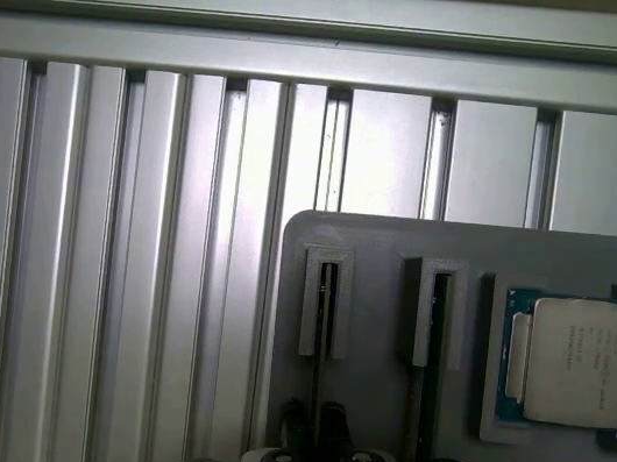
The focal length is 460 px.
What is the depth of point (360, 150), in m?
0.17
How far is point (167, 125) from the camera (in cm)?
17.7
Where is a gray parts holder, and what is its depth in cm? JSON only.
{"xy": [397, 343], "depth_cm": 16.6}
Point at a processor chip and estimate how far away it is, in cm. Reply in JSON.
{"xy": [586, 343], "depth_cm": 15.1}
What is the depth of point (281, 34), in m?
0.18
